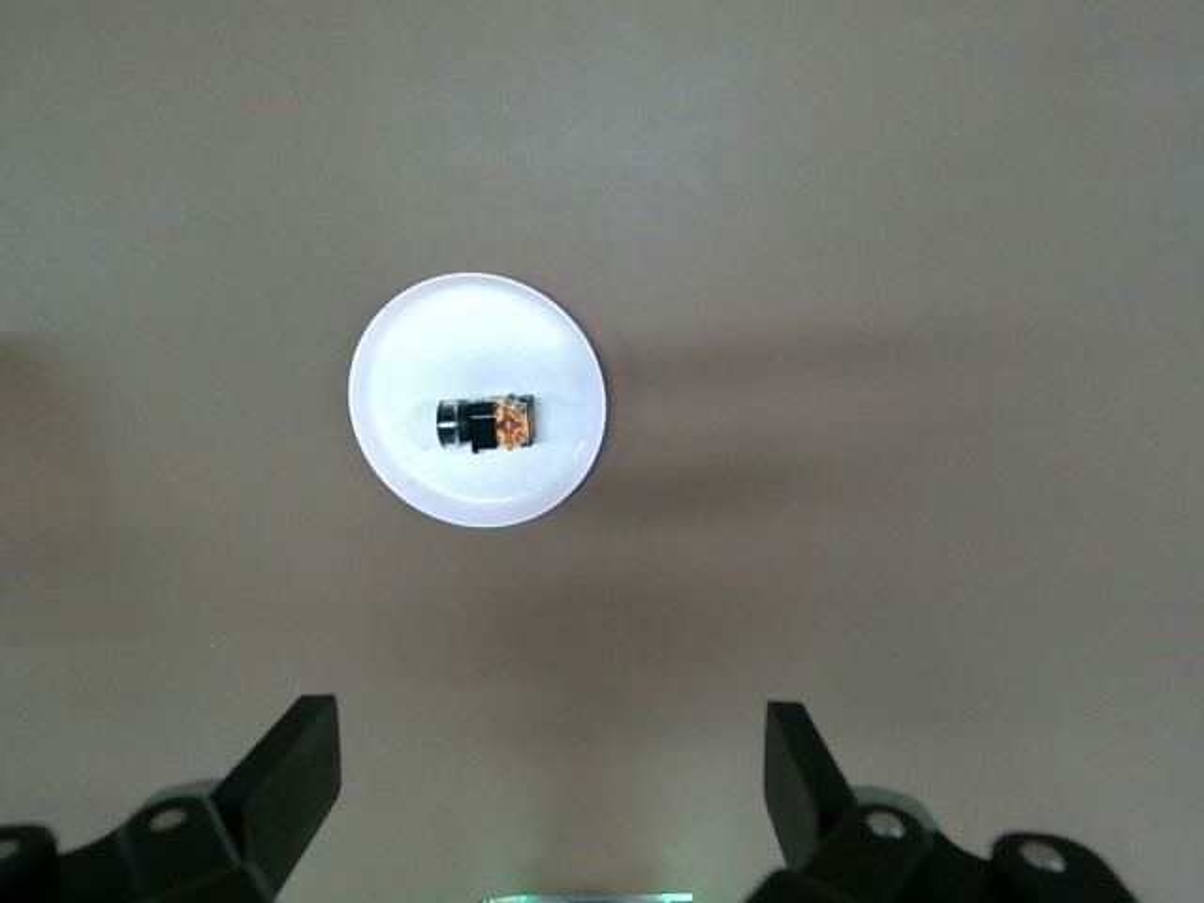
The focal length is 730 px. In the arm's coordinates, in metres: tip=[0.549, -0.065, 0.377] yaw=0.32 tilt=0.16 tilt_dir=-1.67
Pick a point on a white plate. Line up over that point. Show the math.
White plate: at (461, 333)
Where the gripper would land: (619, 405)
Gap right in the picture ≈ -0.109 m
Gap up in the picture ≈ 0.052 m
Picture right, in the arm's axes = (cos(yaw), sin(yaw)) = (cos(0.32), sin(0.32)) = (0.949, 0.315)
Picture up, in the arm's axes = (-sin(yaw), cos(yaw)) = (-0.315, 0.949)
Move = gap right * picture right + gap up * picture up = -0.109 * (0.949, 0.315) + 0.052 * (-0.315, 0.949) = (-0.120, 0.015) m
Target = tip + move = (0.549, -0.065) + (-0.120, 0.015) = (0.429, -0.050) m
Distance to move = sqrt((-0.120)^2 + 0.015^2) = 0.121 m
Lined up before the move (within 0.02 m)? 0.121 >= 0.02, so no
